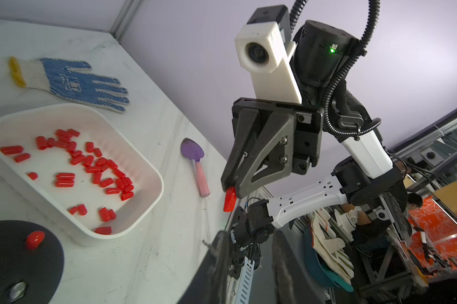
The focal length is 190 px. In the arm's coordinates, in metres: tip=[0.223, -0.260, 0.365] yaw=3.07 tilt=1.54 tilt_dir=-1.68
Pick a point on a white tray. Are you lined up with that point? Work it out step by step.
White tray: pixel (54, 158)
Going straight down, the gripper lands: below the picture
Offset right in the picture: about -0.174 m
Offset up in the picture: about 0.223 m
Picture right, in the arm's axes = (cos(yaw), sin(yaw)) = (cos(3.07), sin(3.07)) = (-0.997, 0.072)
Picture up, in the arm's axes = (-sin(yaw), cos(yaw)) = (-0.072, -0.997)
Move = offset right * picture right + offset up * picture up = -0.174 * (-0.997, 0.072) + 0.223 * (-0.072, -0.997) = (0.157, -0.235) m
New position = tip + move = (0.223, -0.260) + (0.157, -0.235) = (0.380, -0.495) m
Distance to move = sqrt(0.157^2 + (-0.235)^2) = 0.283 m
Lined up (within 0.02 m)? 0.283 >= 0.02, so no
